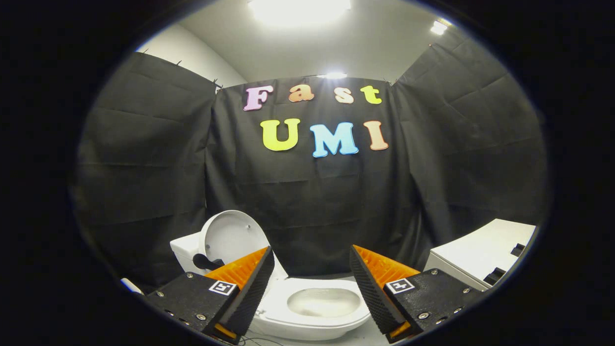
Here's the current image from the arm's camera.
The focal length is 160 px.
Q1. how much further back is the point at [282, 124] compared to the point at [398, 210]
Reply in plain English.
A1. The camera's distance to the point at [282, 124] is greater than its distance to the point at [398, 210] by 18.8 cm.

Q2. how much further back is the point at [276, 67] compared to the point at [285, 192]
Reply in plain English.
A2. The camera's distance to the point at [276, 67] is greater than its distance to the point at [285, 192] by 137.5 cm.

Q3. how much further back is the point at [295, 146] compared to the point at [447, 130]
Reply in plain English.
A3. The camera's distance to the point at [295, 146] is greater than its distance to the point at [447, 130] by 56.2 cm.

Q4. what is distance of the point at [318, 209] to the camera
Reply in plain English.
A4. The point at [318, 209] is at a depth of 114.2 cm.

